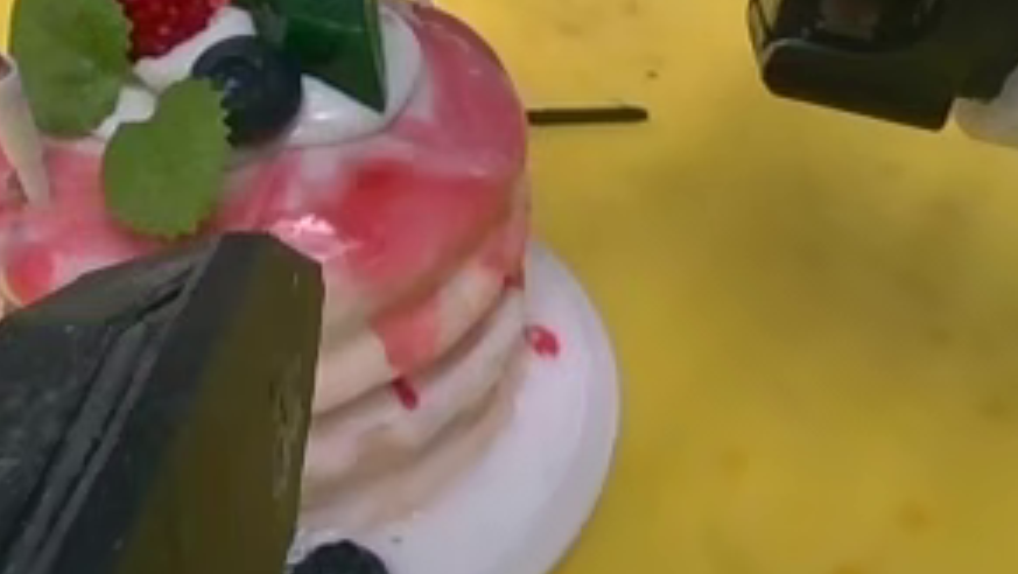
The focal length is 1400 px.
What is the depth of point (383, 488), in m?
0.206
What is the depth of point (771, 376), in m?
0.263
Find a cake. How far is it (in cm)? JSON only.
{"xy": [222, 78], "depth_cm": 18.2}
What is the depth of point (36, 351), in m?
0.074
